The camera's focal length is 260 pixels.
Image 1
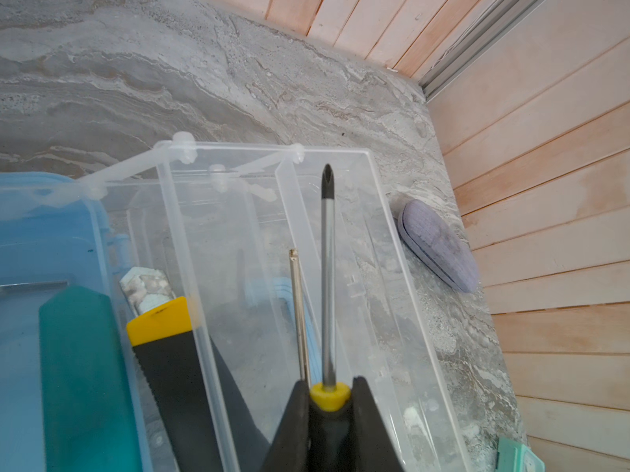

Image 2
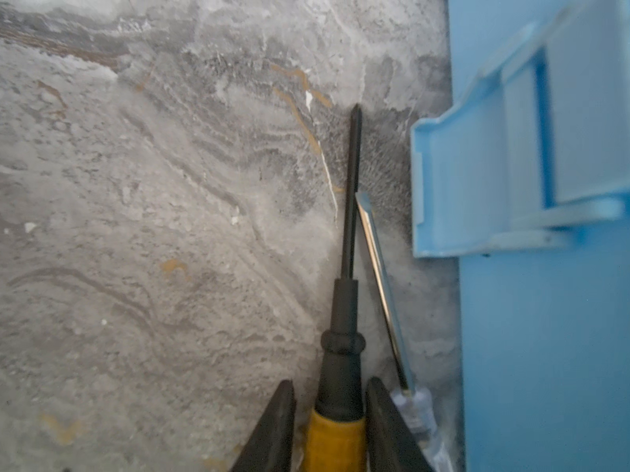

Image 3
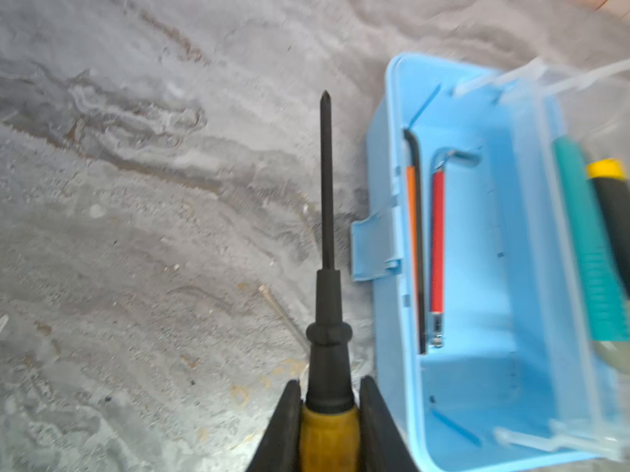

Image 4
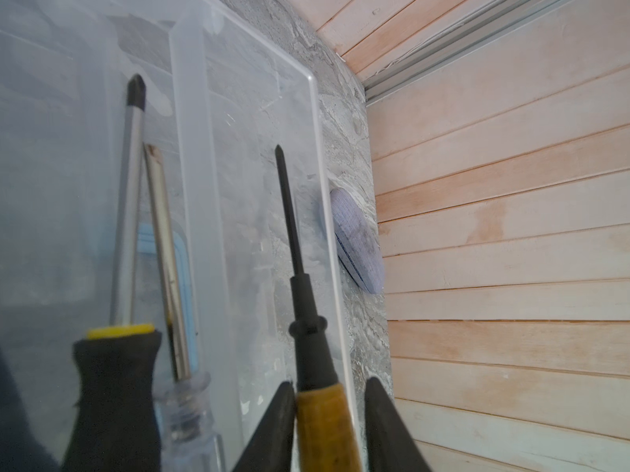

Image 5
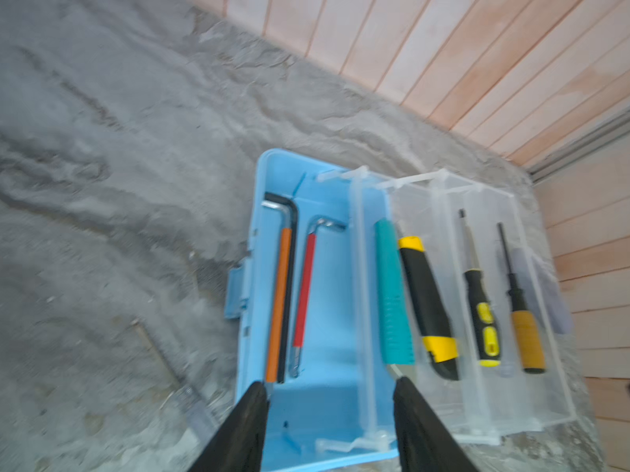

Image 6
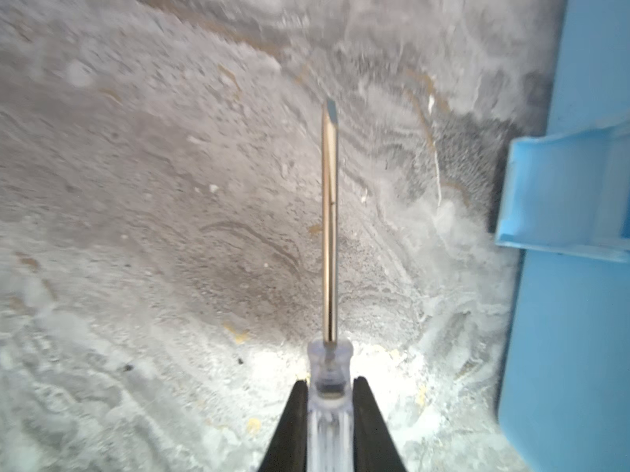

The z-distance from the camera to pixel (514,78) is 0.129 metres.
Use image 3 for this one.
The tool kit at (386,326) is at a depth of 0.188 metres.
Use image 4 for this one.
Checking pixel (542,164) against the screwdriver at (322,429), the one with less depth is the screwdriver at (322,429).
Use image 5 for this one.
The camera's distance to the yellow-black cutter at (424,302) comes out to 0.263 metres.
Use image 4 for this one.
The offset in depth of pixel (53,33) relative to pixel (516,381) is -0.219 metres.
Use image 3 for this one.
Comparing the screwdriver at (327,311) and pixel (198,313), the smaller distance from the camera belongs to the screwdriver at (327,311).
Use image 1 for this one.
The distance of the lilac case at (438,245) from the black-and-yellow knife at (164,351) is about 0.321 metres.
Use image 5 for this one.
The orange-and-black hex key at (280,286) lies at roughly 0.298 metres from the camera.
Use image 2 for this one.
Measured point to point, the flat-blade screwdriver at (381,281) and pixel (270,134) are 0.070 metres apart.
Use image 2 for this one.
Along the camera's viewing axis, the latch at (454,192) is 0.087 metres out.
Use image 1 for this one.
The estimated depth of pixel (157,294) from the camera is 0.139 metres.
